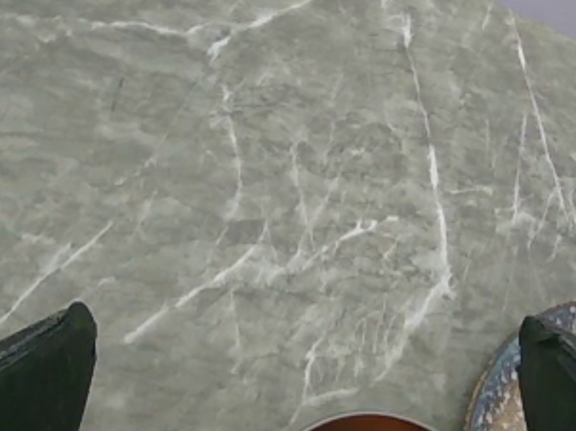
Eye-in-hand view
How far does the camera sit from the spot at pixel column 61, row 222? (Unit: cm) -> ~33.5cm
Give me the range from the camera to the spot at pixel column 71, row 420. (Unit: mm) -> ~140mm
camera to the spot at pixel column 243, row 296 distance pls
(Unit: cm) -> ~35.1cm
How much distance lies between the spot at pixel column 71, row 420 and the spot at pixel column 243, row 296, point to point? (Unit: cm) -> ~21.2cm
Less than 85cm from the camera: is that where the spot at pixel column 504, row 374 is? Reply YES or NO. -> YES
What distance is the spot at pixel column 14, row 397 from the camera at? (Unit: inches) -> ~4.6in
